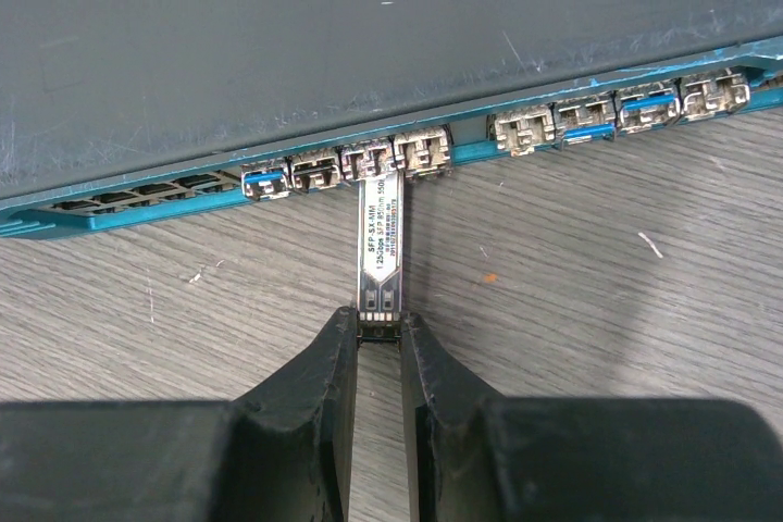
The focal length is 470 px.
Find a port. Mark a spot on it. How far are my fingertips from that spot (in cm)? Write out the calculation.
Where the fingertips would meet: pixel (379, 323), depth ≈ 14.9 cm
Port: pixel (649, 102), depth ≈ 10.7 cm
Forward = object depth - fingertip depth = 10.7 - 14.9 = -4.2 cm
Right of the fingertips ≈ 6.3 cm
Down from the fingertips ≈ -5.6 cm
Straight-line distance = sqrt(forward^2 + right^2 + down^2) = sqrt((-4.2)^2 + 6.3^2 + (-5.6)^2) = 9.4 cm
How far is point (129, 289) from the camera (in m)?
0.17
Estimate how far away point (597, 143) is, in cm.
14.1
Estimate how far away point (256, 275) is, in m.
0.16
